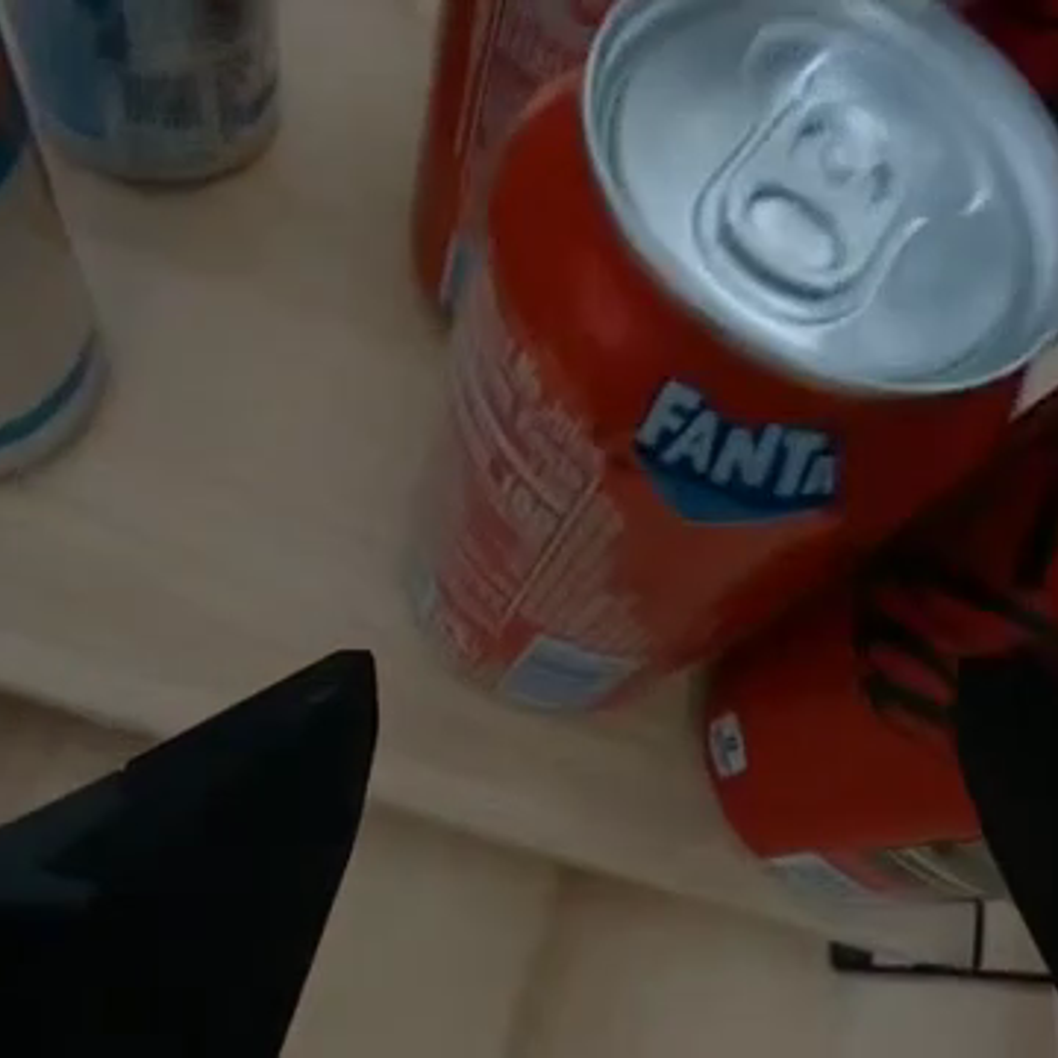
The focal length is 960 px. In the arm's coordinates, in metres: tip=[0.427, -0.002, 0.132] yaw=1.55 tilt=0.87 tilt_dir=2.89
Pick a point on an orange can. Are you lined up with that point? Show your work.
Orange can: at (745, 383)
Where the gripper would land if lowered vertically: (526, 840)
Gap right in the image ≈ -0.004 m
Gap up in the image ≈ 0.020 m
Image right, in the arm's axes = (cos(yaw), sin(yaw)) = (cos(1.55), sin(1.55)) = (0.021, 1.000)
Image up, in the arm's axes = (-sin(yaw), cos(yaw)) = (-1.000, 0.021)
Move = gap right × image right + gap up × image up = -0.004 × (0.021, 1.000) + 0.020 × (-1.000, 0.021) = (-0.020, -0.004) m
Goal = tip + move = (0.427, -0.002) + (-0.020, -0.004) = (0.407, -0.006) m
Length of the move = √((-0.020)² + (-0.004)²) = 0.02040 m
Lined up (within 0.02 m)? 0.02040 ≥ 0.02, so no
